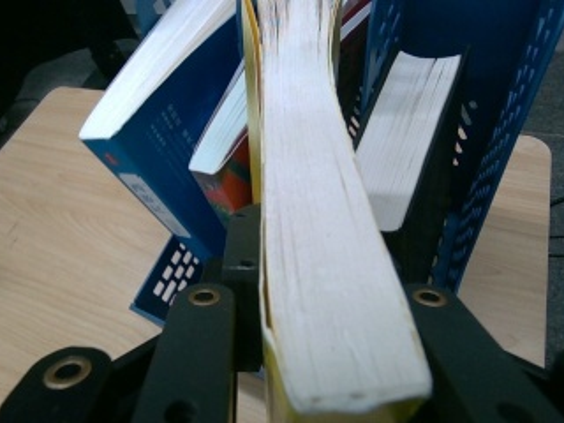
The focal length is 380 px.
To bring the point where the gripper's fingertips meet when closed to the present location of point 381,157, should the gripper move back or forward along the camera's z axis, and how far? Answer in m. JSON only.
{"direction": "forward", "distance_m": 0.104}

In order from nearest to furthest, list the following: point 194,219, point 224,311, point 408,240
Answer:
1. point 224,311
2. point 408,240
3. point 194,219

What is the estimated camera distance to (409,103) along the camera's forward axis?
0.780ft

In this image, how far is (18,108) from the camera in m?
1.706

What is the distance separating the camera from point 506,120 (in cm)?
25.4

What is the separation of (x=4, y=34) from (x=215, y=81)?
66.06 inches

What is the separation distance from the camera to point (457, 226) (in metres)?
0.404

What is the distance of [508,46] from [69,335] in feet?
1.649

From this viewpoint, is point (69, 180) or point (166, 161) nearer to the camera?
point (166, 161)

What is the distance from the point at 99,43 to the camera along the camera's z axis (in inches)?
60.78

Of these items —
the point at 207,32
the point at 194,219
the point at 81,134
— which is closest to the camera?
the point at 81,134

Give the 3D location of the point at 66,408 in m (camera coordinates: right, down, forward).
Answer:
(-0.030, 0.027, 0.051)

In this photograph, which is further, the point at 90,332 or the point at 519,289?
the point at 90,332

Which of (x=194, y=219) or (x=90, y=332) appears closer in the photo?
(x=194, y=219)

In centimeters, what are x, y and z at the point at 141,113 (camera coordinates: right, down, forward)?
(-8.6, -6.0, 23.0)

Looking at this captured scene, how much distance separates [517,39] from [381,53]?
104mm

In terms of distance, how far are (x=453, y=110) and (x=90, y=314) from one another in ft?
1.396

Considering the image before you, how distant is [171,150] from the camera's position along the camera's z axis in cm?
26.2

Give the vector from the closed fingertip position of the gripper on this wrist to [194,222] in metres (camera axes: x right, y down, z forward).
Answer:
(-0.072, 0.001, 0.191)

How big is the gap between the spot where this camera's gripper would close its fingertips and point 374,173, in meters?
0.113

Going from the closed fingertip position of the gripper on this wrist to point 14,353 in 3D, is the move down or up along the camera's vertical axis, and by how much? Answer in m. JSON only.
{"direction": "down", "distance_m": 0.159}

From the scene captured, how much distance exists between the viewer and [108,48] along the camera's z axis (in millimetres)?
1588

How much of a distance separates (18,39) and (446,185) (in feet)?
5.990

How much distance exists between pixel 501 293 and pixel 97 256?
45.7 cm

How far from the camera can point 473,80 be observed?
30.3cm

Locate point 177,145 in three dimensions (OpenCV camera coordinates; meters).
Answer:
(-0.074, -0.047, 0.265)

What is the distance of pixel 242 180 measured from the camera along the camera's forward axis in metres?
0.208
